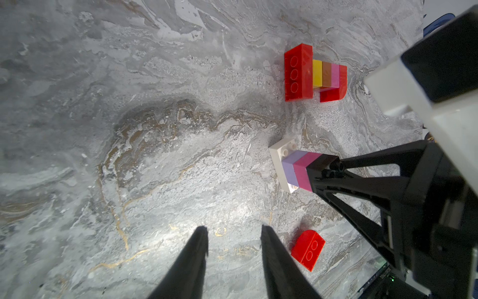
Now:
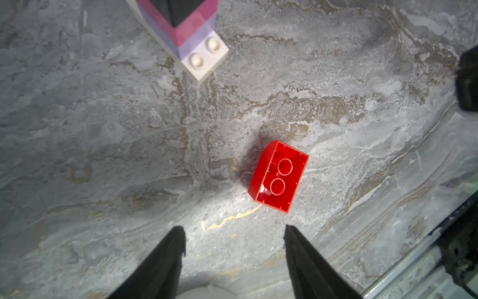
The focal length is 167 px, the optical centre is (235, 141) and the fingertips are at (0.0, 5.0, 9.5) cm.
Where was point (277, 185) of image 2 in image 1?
[309, 255]
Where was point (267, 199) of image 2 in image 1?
[304, 262]
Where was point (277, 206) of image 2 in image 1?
[307, 267]
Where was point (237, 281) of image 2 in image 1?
out of view
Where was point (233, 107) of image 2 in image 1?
[294, 204]
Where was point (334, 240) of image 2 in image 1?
[318, 289]
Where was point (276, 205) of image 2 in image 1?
[307, 266]
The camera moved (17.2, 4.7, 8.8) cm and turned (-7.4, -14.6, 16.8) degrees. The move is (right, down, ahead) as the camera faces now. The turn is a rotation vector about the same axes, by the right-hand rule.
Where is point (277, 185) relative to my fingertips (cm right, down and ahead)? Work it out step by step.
Same point in image 1: (309, 255)
Lens distortion: small
Corrected for the turn = (309, 255) rotated by (7.4, 14.6, -16.8) degrees = (391, 209)
Shift in x = 391 - 277 = 114 px
Pixels from centre = 391 - 235 = 156 px
Depth = (focal length * move right - pixels from centre * move ahead) / shift = (167 * 17.2 - 156 * 8.8) / 114 = (2872.4 - 1372.8) / 114 = 1499.6 / 114 = 13.2 cm
Right of the camera ~ 3.4 cm
Down from the camera ~ 3.2 cm
From the fingertips = (right, down, depth) - fingertips = (3.4, 3.2, 13.2) - (0.0, 5.0, 9.5) = (3.4, -1.8, 3.7) cm
Would the fingertips close on that exact spot? no
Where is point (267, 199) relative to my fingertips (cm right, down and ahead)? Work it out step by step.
Same point in image 1: (304, 262)
Lens distortion: small
Corrected for the turn = (304, 262) rotated by (7.4, 14.6, -16.8) degrees = (387, 217)
Shift in x = 387 - 267 = 120 px
Pixels from centre = 387 - 235 = 152 px
Depth = (focal length * move right - pixels from centre * move ahead) / shift = (167 * 17.2 - 152 * 8.8) / 120 = (2872.4 - 1337.6) / 120 = 1534.8 / 120 = 12.8 cm
Right of the camera ~ 2.4 cm
Down from the camera ~ 4.2 cm
From the fingertips = (right, down, depth) - fingertips = (2.4, 4.2, 12.8) - (0.0, 5.0, 9.5) = (2.4, -0.8, 3.3) cm
Would the fingertips close on that exact spot? no
